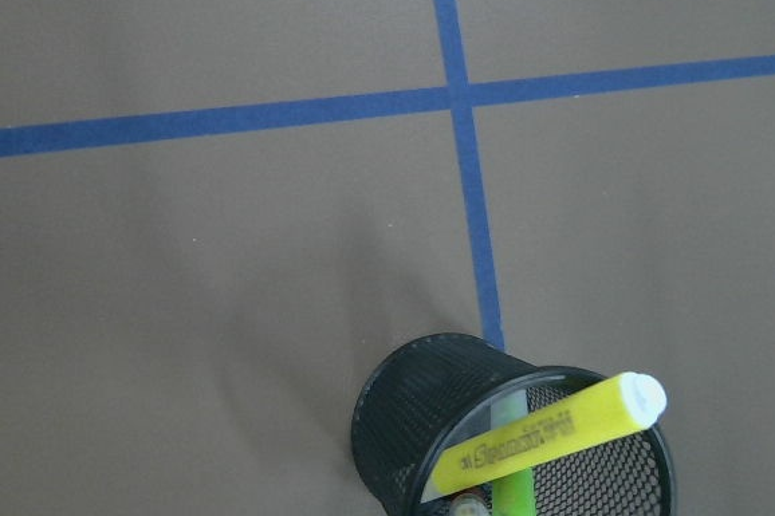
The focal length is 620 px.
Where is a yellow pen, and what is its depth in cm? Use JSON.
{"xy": [624, 405], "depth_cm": 17.2}
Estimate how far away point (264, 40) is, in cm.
24.7
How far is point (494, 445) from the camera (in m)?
0.21
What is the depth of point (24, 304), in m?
0.23
